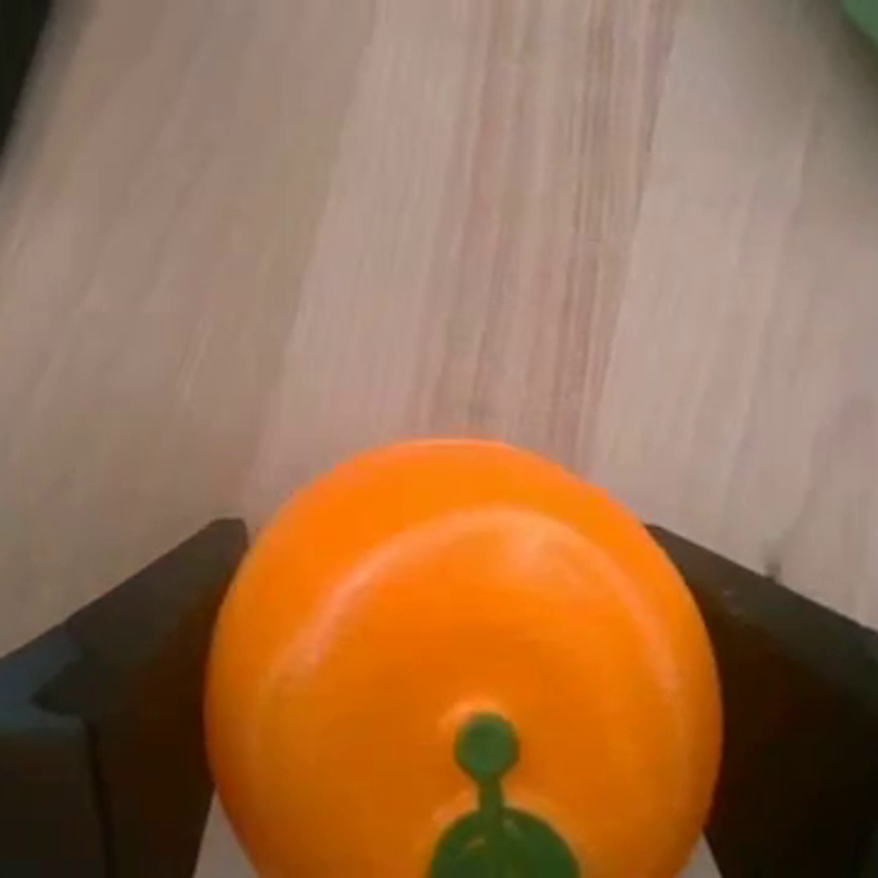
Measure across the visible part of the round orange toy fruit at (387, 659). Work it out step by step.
Physical size ≈ 4.7 cm
Opposite edges: (210, 659), (710, 659)
Size in the image = 710 - 210 = 500 px
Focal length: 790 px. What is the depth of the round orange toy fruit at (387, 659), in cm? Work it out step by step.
Distance from the camera = focal length * physical size / size in the image = 790 * 4.7 / 500 = 7.4 cm
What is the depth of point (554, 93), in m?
0.125
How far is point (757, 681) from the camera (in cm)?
7.4
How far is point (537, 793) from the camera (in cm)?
6.7
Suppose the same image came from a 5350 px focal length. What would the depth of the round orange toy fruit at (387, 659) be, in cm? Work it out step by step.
Distance from the camera = focal length * physical size / size in the image = 5350 * 4.7 / 500 = 50.3 cm
